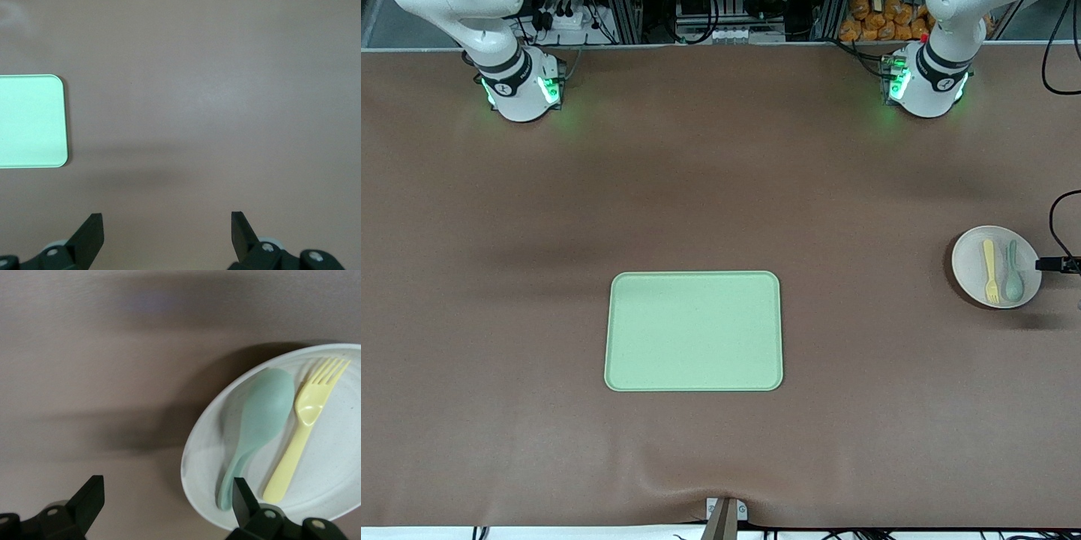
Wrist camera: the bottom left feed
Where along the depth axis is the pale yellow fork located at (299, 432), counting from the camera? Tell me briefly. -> 19.0 centimeters, roughly.
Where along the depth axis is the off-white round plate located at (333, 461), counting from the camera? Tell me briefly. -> 21.8 centimeters, roughly.
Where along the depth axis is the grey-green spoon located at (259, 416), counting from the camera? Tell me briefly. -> 16.2 centimeters, roughly.
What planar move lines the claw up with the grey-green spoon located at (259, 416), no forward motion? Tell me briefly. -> 6.8 centimeters right and 5.5 centimeters up.
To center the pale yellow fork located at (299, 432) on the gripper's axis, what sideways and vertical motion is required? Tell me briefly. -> 11.3 centimeters right and 3.8 centimeters up, roughly.
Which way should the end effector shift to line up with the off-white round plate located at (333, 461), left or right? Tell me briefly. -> Right, as far as I can tell.
